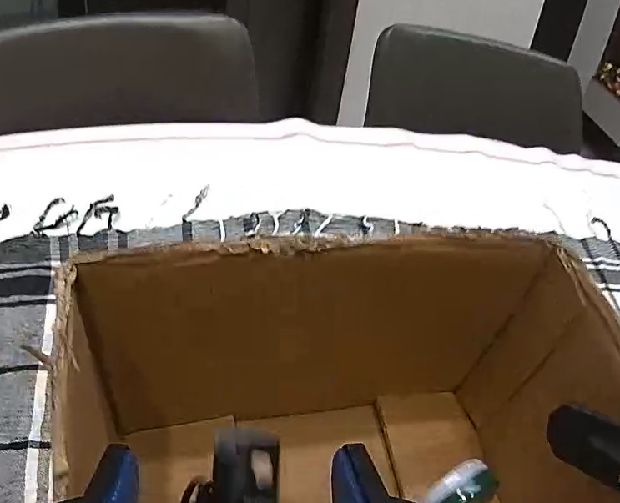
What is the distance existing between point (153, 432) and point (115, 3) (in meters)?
3.212

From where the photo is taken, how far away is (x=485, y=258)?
0.238 m

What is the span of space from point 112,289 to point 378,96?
53.0 cm

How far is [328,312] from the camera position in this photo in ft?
0.775

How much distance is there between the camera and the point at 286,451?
0.283 m

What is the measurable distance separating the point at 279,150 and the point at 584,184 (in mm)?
417

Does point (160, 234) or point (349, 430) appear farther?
point (160, 234)

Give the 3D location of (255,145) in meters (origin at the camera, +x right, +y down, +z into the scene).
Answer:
(-0.055, -0.113, 0.538)

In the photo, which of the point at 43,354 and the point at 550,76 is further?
the point at 550,76

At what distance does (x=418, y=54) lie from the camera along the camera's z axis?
0.638 m

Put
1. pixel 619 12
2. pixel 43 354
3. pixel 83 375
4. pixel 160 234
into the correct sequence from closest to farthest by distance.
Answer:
pixel 83 375
pixel 43 354
pixel 160 234
pixel 619 12

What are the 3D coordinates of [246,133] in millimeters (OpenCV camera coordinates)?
(-67, -130, 554)

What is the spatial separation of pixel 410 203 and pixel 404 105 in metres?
0.208

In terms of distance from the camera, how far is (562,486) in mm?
227

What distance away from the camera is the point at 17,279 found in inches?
13.80

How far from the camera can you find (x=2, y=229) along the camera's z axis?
15.38 inches

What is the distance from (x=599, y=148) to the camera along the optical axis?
2.411 metres

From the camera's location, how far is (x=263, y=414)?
291mm

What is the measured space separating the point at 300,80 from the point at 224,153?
1.218 m

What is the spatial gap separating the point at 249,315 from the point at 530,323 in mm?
153

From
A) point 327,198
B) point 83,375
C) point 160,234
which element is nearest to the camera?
point 83,375

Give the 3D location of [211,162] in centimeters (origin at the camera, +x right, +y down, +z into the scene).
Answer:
(-9.6, -9.0, 50.2)

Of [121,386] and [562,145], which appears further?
[562,145]
